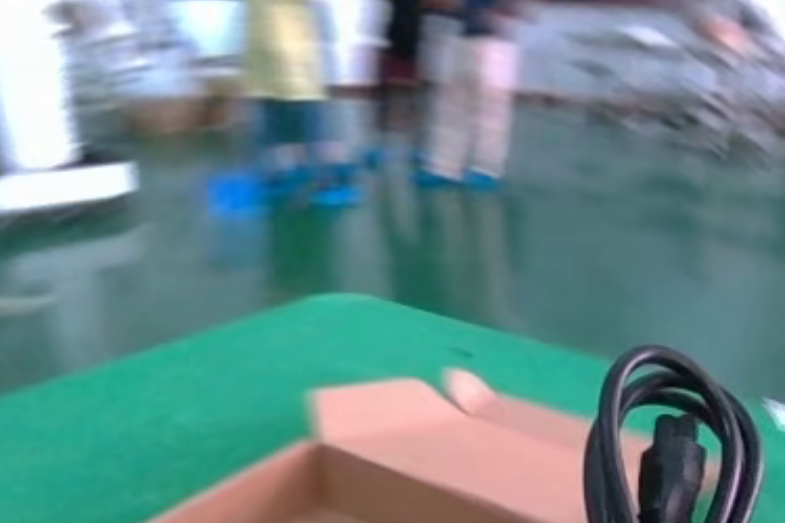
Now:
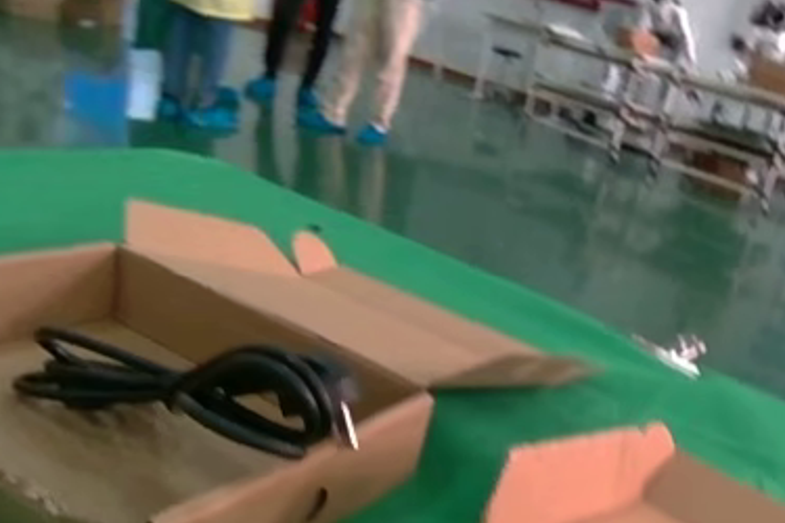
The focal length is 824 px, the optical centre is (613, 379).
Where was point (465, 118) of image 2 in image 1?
[566, 142]
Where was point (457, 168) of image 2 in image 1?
[570, 197]
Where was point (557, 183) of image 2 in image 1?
[666, 190]
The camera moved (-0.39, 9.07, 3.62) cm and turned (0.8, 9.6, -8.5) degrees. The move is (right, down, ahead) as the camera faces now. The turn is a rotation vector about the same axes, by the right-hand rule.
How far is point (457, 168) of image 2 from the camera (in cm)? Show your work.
In image 1: (570, 197)
Lens distortion: small
Without the rotation = (570, 197) rotated by (-0.8, -9.6, 8.5) degrees = (457, 191)
Shift in y = 191 - 168 = 23 px
Pixels from centre = 191 - 379 = -188 px
Depth = (focal length × move down - pixels from centre × move ahead) / shift = (824 × 9.07 - (-188) × 3.62) / 23 = (7473.68 - (-680.56)) / 23 = 8154.24 / 23 = 354.5 cm
